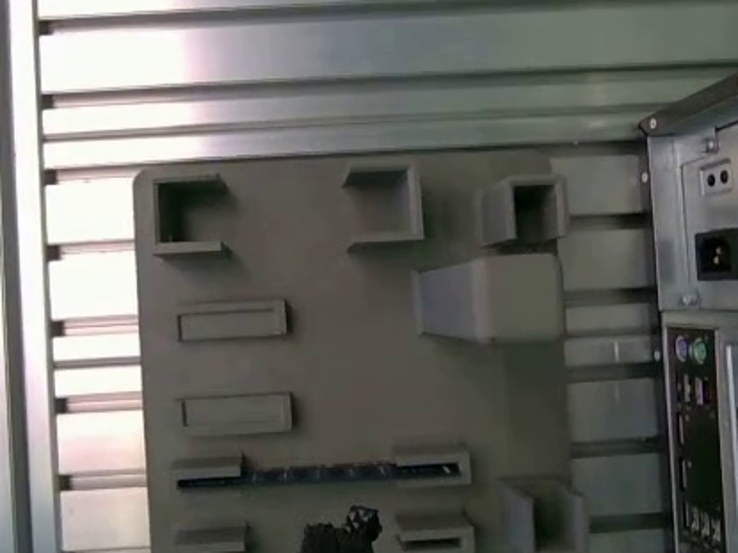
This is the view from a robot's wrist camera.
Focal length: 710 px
If I'm looking through this camera, how far away is the grey fixture plate at pixel (312, 324), in m? -> 0.361m
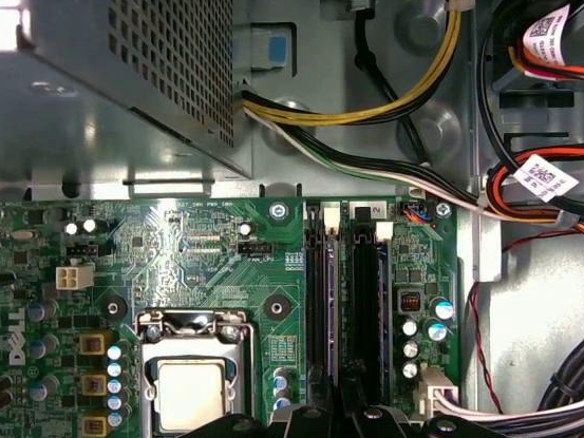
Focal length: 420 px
If I'm looking through this camera, how far away is the motherboard at pixel (182, 242), in m? -> 0.191m
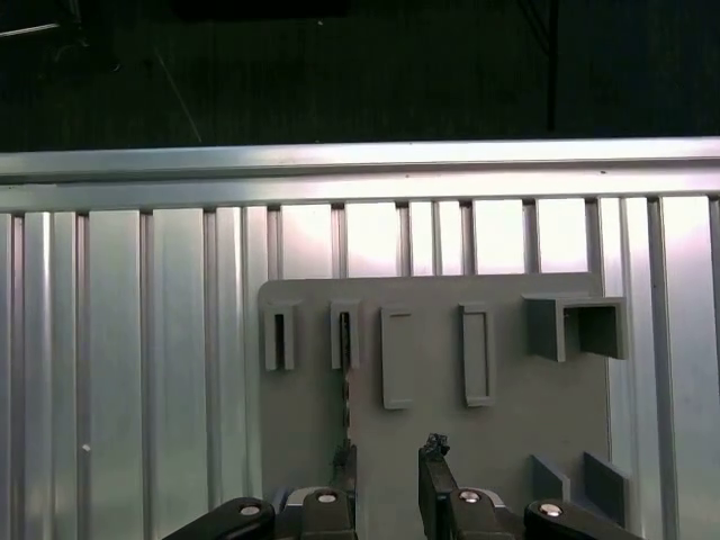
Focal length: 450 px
If I'm looking through this camera, how far away is the point at (21, 464), in m? -> 0.267m
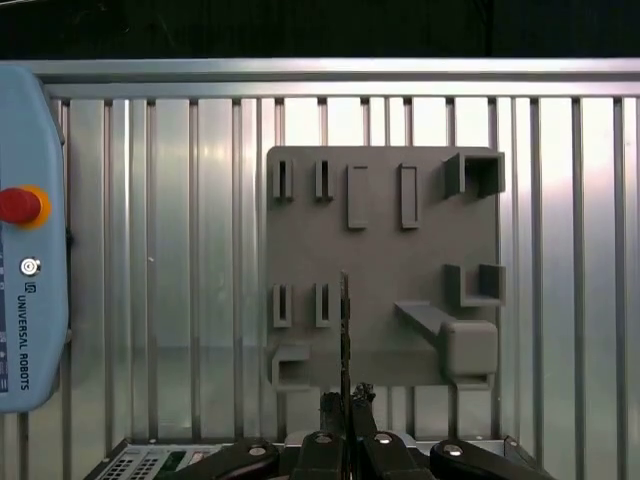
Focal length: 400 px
If I'm looking through this camera, how far away is the grey fixture at pixel (390, 271), in m? -> 0.358m
